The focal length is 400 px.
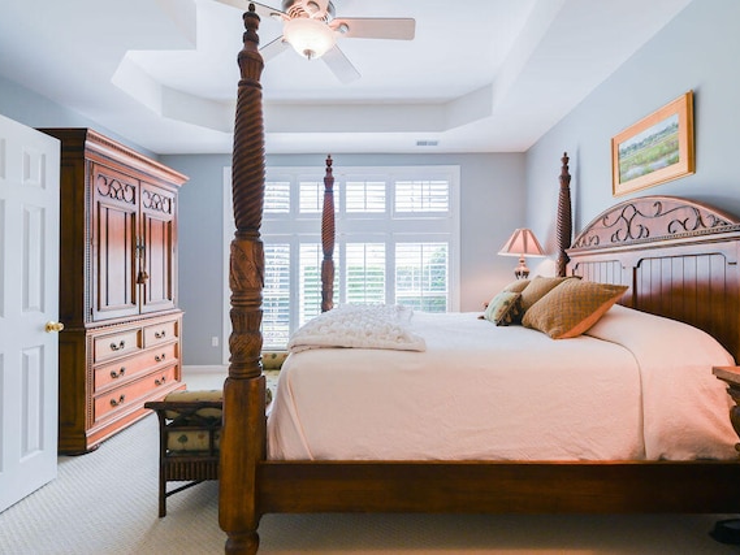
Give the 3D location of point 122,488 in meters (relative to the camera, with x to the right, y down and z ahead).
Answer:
(-1.39, 1.19, 2.31)

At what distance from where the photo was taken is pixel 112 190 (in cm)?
307

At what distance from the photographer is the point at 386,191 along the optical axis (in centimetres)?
486

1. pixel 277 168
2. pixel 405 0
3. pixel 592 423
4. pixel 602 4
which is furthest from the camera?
pixel 277 168

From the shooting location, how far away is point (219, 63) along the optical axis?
3376 mm

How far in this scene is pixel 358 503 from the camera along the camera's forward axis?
5.14ft

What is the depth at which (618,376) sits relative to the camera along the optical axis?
1.56 m

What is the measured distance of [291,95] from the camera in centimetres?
398

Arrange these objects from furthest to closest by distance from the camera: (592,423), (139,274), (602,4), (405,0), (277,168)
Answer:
1. (277,168)
2. (139,274)
3. (405,0)
4. (602,4)
5. (592,423)

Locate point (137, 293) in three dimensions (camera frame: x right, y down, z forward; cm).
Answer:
(-189, 13, 333)

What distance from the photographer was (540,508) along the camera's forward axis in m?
1.54

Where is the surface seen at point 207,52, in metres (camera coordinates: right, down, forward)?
(-1.28, -1.77, 3.21)

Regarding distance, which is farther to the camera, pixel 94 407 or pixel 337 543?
pixel 94 407

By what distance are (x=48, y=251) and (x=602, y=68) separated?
377 centimetres

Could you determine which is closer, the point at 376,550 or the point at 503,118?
the point at 376,550

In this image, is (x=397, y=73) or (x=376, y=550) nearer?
(x=376, y=550)

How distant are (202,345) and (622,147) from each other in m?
4.67

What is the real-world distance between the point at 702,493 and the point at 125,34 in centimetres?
379

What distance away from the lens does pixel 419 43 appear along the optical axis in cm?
302

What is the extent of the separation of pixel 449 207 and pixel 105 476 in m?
4.02

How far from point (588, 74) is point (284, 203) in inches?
133

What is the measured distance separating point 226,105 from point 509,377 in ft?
12.9

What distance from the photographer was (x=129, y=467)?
257 cm
